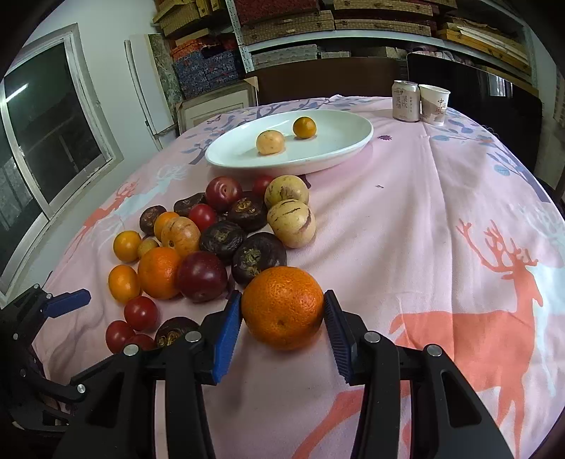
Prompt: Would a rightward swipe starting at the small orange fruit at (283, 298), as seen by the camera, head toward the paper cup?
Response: Yes.

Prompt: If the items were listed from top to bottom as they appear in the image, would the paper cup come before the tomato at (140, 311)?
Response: Yes.

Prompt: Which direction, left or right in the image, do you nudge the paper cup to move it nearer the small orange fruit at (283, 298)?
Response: Left.

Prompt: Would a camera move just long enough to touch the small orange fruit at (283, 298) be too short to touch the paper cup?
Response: Yes.

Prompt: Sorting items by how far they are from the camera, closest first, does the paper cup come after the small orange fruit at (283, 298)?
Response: Yes.

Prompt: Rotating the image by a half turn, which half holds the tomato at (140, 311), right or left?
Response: Right.

